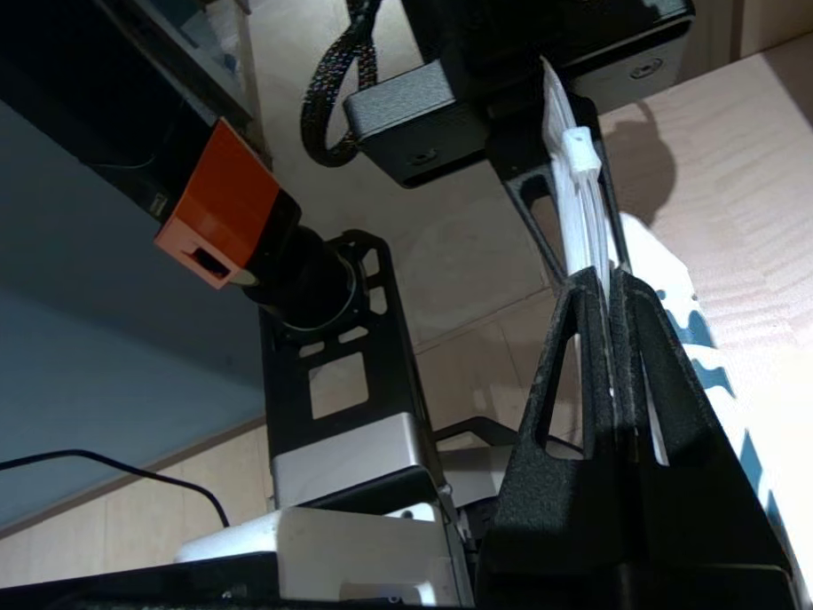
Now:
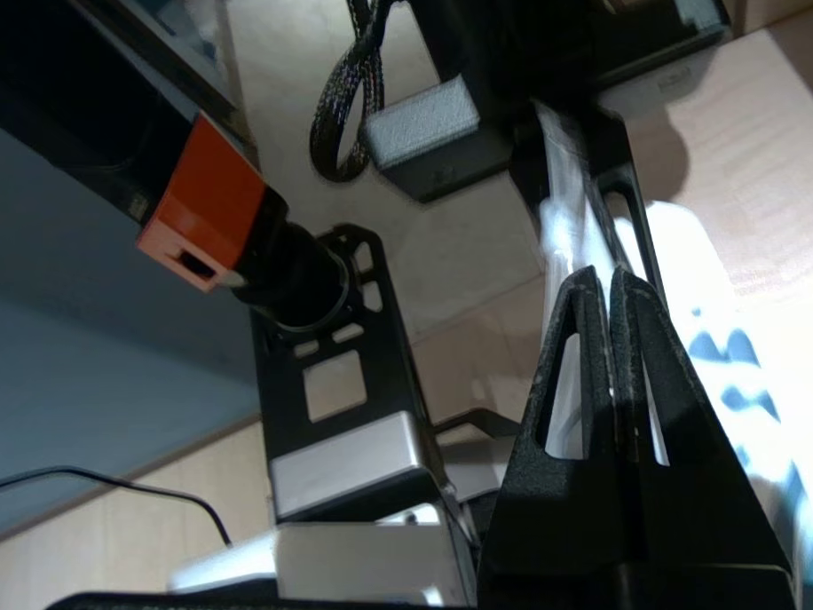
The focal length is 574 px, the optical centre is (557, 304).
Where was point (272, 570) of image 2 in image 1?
[273, 549]
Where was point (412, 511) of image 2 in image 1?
[409, 510]
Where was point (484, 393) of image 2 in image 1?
[485, 403]
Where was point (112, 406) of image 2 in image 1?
[120, 404]
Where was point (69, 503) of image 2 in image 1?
[72, 502]
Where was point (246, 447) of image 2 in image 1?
[249, 449]
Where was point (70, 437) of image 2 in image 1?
[78, 433]
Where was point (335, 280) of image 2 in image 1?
[343, 283]
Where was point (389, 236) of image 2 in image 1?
[397, 245]
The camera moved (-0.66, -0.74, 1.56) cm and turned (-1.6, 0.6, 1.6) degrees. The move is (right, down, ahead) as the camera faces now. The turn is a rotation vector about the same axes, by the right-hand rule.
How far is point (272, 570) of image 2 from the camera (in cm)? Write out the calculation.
In image 1: (273, 549)
Lens distortion: small
Without the rotation = (273, 549) rotated by (1.6, -0.6, -1.6) degrees = (276, 539)
Shift in y = 539 - 570 = -31 px
Pixels from centre = 539 - 304 = 235 px
Depth = (focal length * move down - pixels from centre * move ahead) / shift = (574 * (-0.74) - 235 * 1.56) / (-31) = (-424.76 - 366.6) / (-31) = -791.36 / (-31) = 25.5 cm
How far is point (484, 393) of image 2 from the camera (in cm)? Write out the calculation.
In image 1: (485, 403)
Lens distortion: small
Without the rotation = (485, 403) rotated by (1.6, -0.6, -1.6) degrees = (482, 389)
Shift in y = 389 - 393 = -4 px, too small to triangulate
Depth by eye ≈ 114.9 cm
